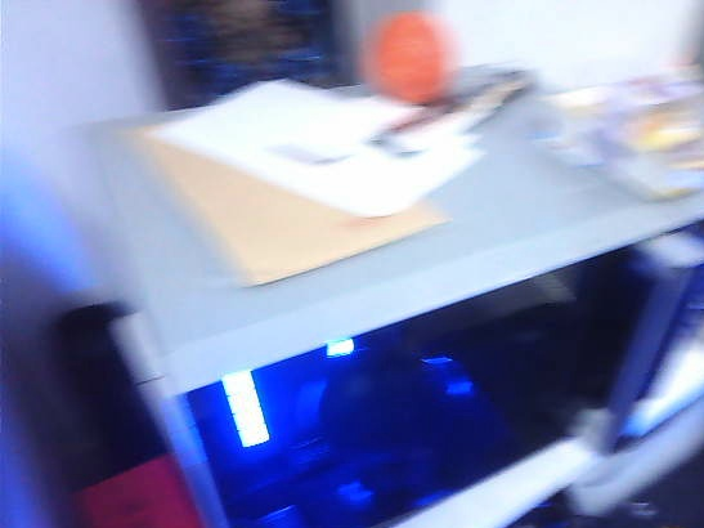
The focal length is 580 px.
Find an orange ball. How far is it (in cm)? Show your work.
Pixel: (409, 67)
Edges: (370, 42), (452, 69)
Size in pixels = √((452 − 370)² + (69 − 42)²) = 86 px
Actual size ≈ 7.4 cm
Distance = focal length × actual size ÷ size in pixels = 580 × 7.4 ÷ 86 = 49.9 cm
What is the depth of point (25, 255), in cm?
74.2
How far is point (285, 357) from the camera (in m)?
0.299
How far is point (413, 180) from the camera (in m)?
0.433
